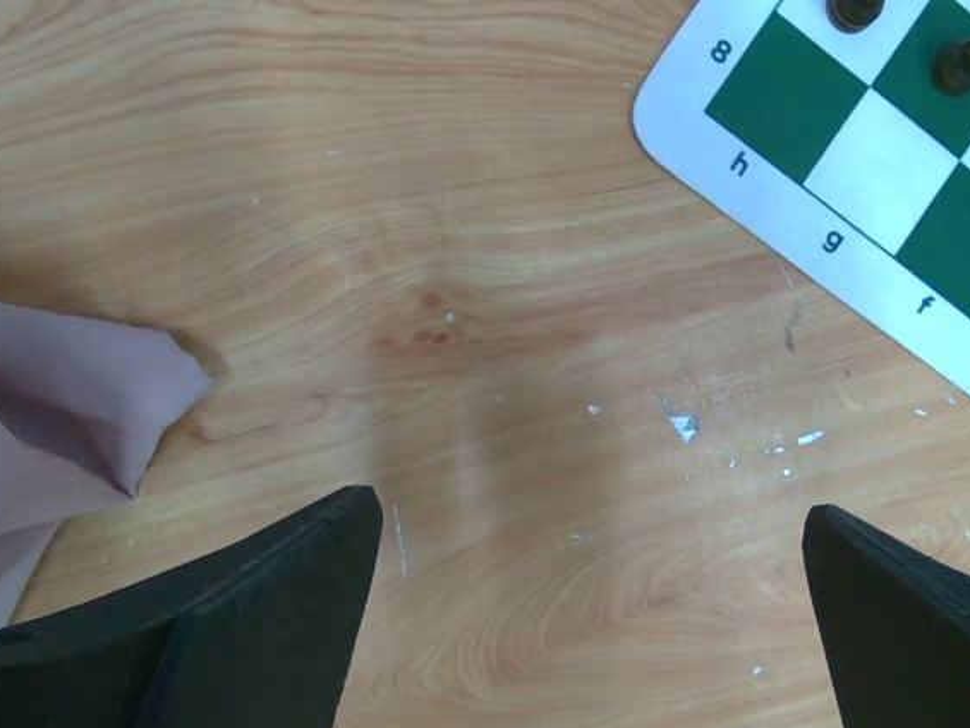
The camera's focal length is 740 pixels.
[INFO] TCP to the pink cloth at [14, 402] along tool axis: 0.043 metres
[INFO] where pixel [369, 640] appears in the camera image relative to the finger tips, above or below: Below
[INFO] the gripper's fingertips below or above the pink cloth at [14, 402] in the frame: Below
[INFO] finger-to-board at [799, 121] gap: 0.147 metres
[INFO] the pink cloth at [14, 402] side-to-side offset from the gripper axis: Left 0.152 metres
